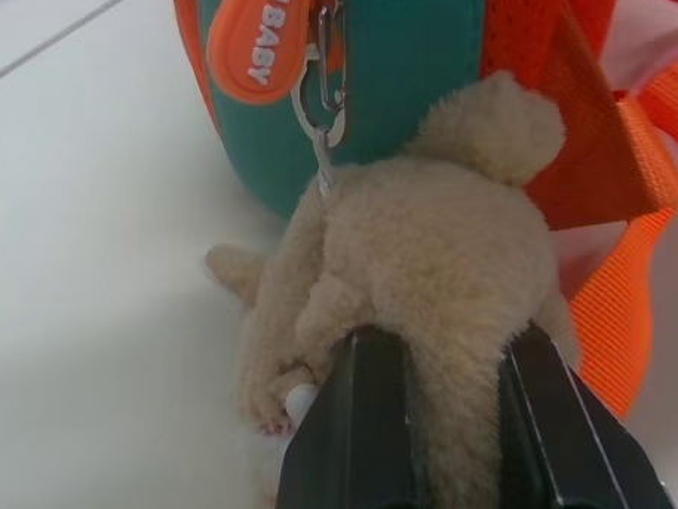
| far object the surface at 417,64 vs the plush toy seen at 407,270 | surface at 417,64 |
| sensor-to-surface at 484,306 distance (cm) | 8 |
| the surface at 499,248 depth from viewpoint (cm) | 8 |
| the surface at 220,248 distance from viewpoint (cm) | 16 |
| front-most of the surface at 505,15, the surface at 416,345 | surface at 416,345 |
